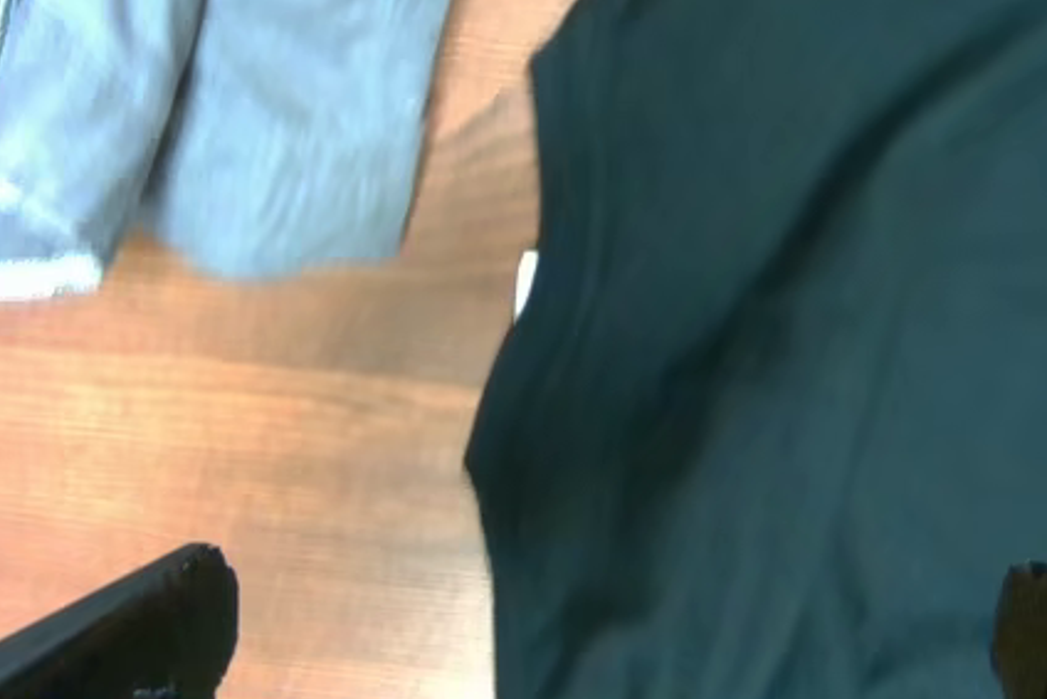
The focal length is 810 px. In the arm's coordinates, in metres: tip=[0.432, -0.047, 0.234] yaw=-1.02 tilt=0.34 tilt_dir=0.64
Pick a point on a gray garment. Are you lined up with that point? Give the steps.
Gray garment: pixel (132, 35)
Going straight down, the gripper lands at: (637, 319)
Offset right in the picture ≈ -0.137 m
Offset up in the picture ≈ 0.091 m
Picture right, in the arm's axes = (cos(yaw), sin(yaw)) = (cos(-1.02), sin(-1.02)) = (0.523, -0.852)
Picture up, in the arm's axes = (-sin(yaw), cos(yaw)) = (0.852, 0.523)
Move = offset right × picture right + offset up × picture up = -0.137 × (0.523, -0.852) + 0.091 × (0.852, 0.523) = (0.006, 0.164) m
New position = tip + move = (0.432, -0.047) + (0.006, 0.164) = (0.438, 0.117) m
Length of the move = √(0.006² + 0.164²) = 0.164 m
Lined up (within 0.02 m)? 0.164 ≥ 0.02, so no
